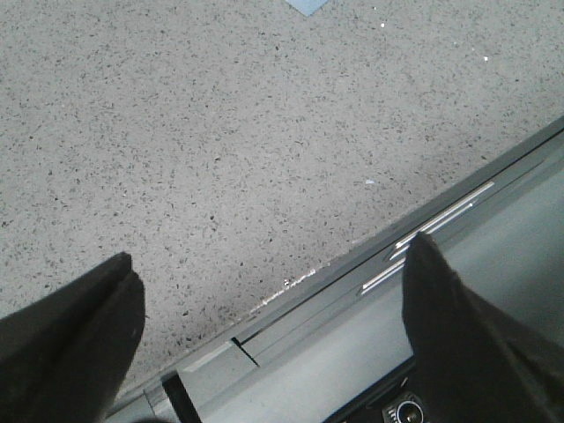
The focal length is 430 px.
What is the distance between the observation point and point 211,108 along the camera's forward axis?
307 mm

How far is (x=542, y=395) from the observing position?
0.064 m

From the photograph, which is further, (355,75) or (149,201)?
(355,75)

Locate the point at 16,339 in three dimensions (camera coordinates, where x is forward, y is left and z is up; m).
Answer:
(0.067, 0.041, -0.023)

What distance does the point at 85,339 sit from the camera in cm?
8.0

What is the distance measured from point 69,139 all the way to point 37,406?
0.262m

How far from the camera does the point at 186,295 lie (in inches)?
9.96

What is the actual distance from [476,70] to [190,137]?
21.3 cm

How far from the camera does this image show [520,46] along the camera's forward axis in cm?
33.0

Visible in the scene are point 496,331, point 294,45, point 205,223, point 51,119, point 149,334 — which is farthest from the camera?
point 294,45

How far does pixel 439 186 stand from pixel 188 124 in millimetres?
174

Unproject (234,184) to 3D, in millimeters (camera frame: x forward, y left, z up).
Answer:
(283, 31, 5)

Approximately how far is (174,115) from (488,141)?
8.55 inches

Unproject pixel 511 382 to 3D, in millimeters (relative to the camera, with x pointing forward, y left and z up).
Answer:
(69, -36, -30)

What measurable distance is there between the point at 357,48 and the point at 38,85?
23.6cm

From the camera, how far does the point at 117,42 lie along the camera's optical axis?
332mm

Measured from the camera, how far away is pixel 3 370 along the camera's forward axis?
0.061 metres

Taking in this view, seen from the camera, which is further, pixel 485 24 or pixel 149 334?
pixel 485 24

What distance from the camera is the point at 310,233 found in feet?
0.881

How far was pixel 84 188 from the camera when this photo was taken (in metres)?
0.281

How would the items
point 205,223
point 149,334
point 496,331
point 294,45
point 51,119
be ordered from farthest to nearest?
point 294,45 > point 51,119 > point 205,223 > point 149,334 > point 496,331

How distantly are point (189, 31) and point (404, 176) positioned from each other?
0.198 m

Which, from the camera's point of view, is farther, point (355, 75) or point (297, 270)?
point (355, 75)
